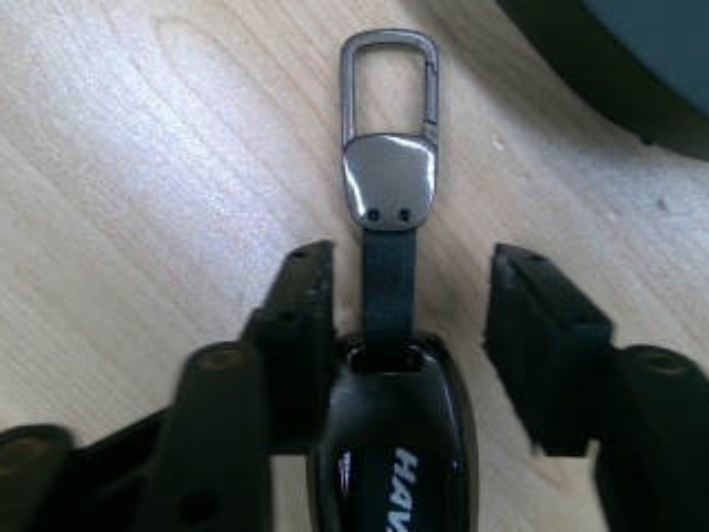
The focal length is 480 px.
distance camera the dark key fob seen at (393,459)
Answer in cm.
11.4 cm
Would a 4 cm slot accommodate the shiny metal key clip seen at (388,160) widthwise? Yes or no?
yes
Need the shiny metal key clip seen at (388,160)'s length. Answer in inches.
1.7 in
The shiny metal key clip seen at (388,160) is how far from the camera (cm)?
10.4 cm
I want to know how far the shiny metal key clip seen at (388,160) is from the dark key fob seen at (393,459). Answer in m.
0.070 m
